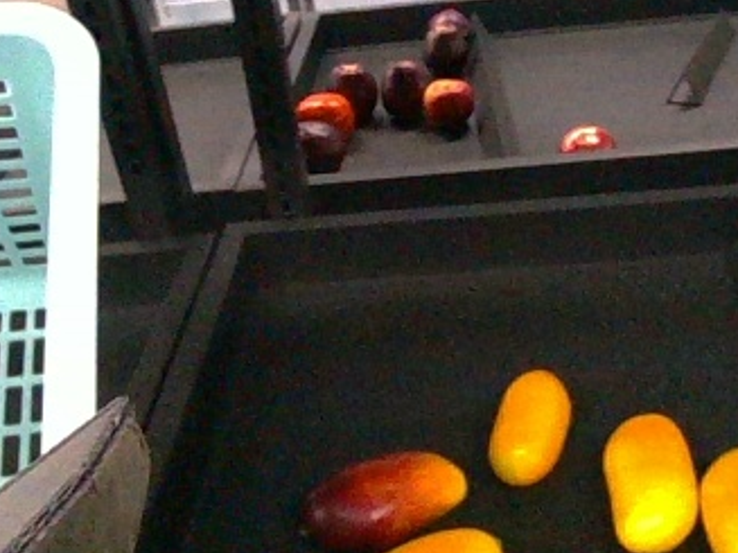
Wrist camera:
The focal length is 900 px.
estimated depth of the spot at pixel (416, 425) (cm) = 78.0
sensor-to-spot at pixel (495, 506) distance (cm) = 69.1
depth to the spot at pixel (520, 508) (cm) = 68.8
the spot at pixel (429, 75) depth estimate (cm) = 152.3
